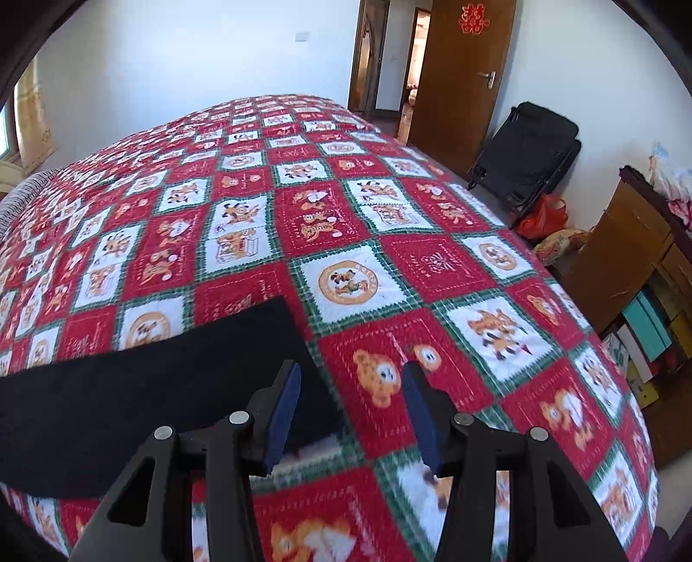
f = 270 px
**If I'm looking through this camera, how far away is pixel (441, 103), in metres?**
1.81 metres

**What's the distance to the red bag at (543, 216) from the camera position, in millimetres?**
1187 millimetres

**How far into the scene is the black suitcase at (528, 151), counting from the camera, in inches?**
48 inches

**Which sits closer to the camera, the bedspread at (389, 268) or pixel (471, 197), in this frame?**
The bedspread at (389, 268)

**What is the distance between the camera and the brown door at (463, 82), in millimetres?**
1486 millimetres

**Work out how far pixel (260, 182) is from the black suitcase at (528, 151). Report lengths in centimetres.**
172 centimetres

